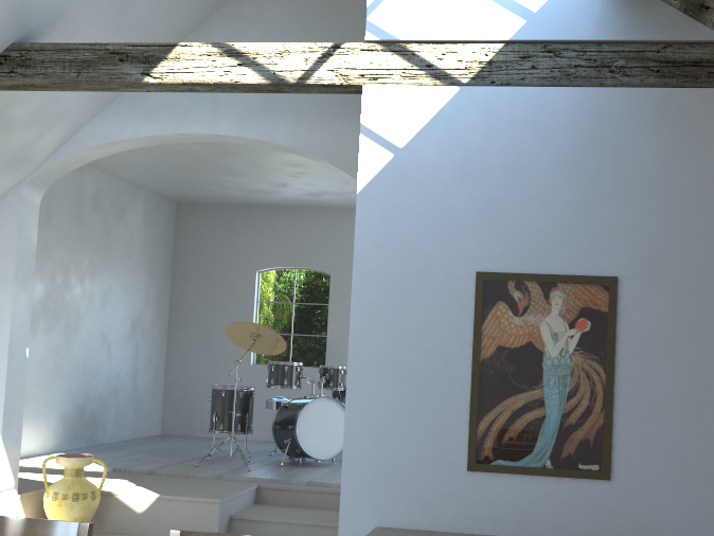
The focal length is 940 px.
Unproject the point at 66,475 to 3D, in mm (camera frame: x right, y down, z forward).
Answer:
(-2159, 1544, 7106)

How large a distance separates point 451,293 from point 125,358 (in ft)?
22.5

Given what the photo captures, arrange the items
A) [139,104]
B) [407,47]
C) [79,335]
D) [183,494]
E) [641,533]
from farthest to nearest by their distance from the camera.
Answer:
[79,335] → [183,494] → [139,104] → [407,47] → [641,533]

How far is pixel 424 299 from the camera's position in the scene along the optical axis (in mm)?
4996

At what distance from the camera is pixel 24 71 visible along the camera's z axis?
222 inches

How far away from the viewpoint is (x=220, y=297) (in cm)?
1201

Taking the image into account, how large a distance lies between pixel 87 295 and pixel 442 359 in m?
6.08

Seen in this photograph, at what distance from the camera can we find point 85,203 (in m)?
9.97

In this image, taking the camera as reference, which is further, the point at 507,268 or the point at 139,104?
the point at 139,104

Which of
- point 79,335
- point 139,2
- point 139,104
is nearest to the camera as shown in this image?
point 139,2

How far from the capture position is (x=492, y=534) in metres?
4.80

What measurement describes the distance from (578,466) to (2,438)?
4.19m

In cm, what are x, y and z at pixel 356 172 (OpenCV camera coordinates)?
(0, -65, 647)

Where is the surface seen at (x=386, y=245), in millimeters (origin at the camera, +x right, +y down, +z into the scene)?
(159, -122, 5070)

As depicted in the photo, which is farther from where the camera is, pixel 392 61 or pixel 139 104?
pixel 139 104

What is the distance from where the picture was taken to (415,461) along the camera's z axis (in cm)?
492

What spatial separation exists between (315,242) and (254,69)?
21.5 ft

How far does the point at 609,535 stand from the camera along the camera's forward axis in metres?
4.67

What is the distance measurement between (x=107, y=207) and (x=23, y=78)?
4906 millimetres

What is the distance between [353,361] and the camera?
16.5 ft

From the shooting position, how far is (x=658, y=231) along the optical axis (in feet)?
15.7

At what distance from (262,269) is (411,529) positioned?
734 cm

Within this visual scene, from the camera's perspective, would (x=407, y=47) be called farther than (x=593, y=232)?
Yes
